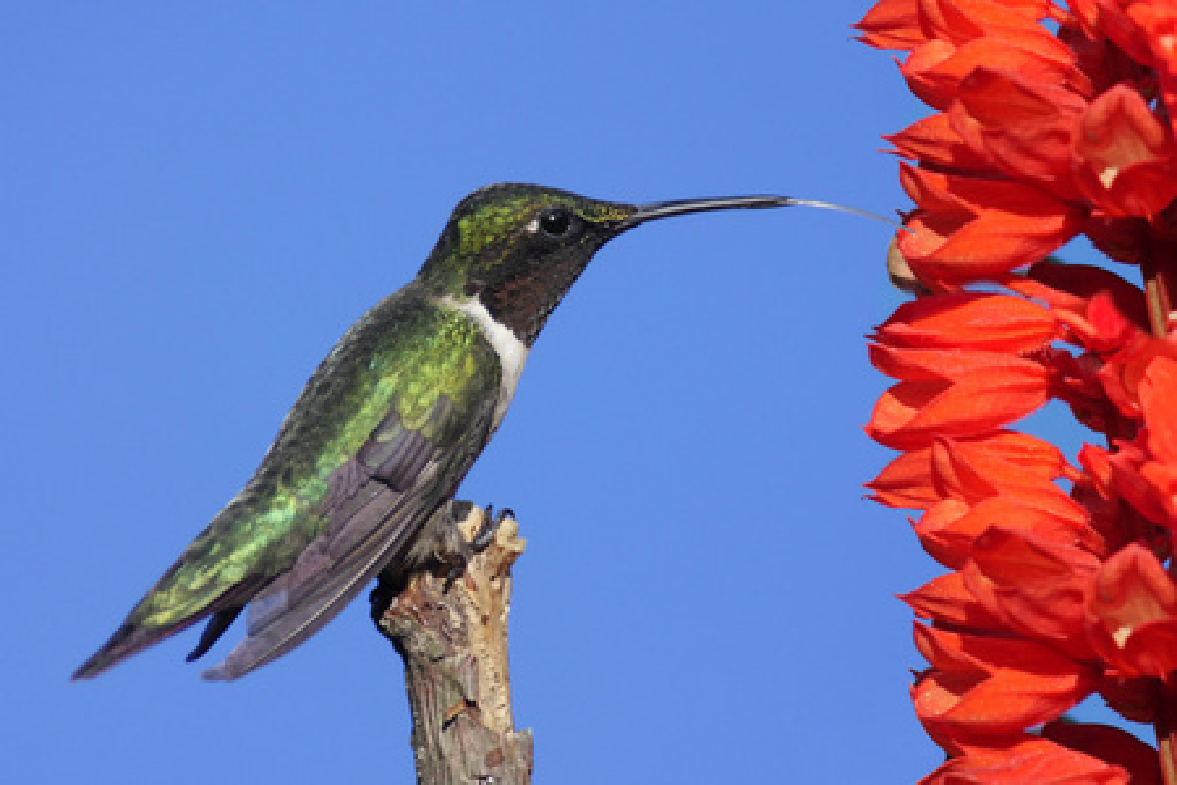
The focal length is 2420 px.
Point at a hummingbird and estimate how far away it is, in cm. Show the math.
Location: (388, 430)
Edges: (90, 676), (681, 200)
Size in the image = √((681 − 90)² + (676 − 200)²) = 759 px
Physical size ≈ 7.9 cm
Depth = focal length × physical size ÷ size in the image = 2420 × 7.9 ÷ 759 = 25.2 cm
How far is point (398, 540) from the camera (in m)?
0.243
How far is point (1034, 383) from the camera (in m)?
0.127
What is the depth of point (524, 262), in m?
0.262
